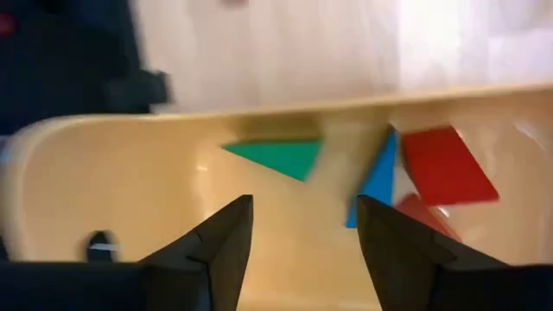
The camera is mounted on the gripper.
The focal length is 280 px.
The left/right gap between the gripper fingers and the red block near x=448, y=176 measures 71 mm to the right.
Along where the gripper points, the separation between its tips and the blue block near x=377, y=188 is 59 mm.
Laterally, the green block near x=289, y=156 lies away from the gripper tips by 4 mm to the left.
